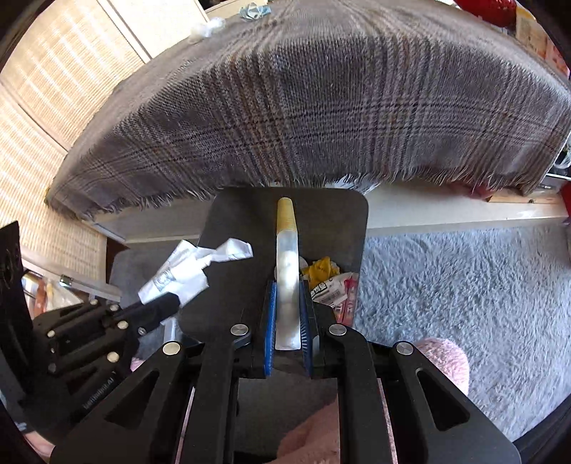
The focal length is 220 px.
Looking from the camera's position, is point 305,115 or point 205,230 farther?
point 205,230

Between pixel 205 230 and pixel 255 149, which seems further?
pixel 205 230

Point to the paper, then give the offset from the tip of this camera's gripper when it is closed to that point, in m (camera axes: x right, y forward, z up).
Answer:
(188, 271), offset (-0.070, 0.018, 0.010)

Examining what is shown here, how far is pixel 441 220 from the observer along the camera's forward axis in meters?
0.354

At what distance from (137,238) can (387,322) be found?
705 millimetres

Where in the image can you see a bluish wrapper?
(255,9)

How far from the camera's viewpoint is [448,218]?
34.7 cm

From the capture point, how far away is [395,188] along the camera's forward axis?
0.349 meters

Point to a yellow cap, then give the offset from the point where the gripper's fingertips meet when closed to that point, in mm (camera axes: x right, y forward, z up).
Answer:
(286, 215), offset (0, 17, 49)

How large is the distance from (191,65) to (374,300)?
450 millimetres

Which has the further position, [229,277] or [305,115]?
[229,277]

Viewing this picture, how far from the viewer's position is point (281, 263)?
0.126m

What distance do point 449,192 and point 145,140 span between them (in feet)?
1.568

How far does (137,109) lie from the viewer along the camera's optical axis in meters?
0.151

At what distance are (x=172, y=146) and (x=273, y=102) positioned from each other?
0.117 m

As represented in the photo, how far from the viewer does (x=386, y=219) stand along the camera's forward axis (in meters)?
0.381

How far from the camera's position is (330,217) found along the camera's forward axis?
22.2 cm

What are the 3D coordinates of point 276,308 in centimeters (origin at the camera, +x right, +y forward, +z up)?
(-0.4, 11.4, -3.9)

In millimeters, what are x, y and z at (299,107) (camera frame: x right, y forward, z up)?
(12, 151, 99)

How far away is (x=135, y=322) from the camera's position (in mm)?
107

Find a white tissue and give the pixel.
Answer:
(207, 30)
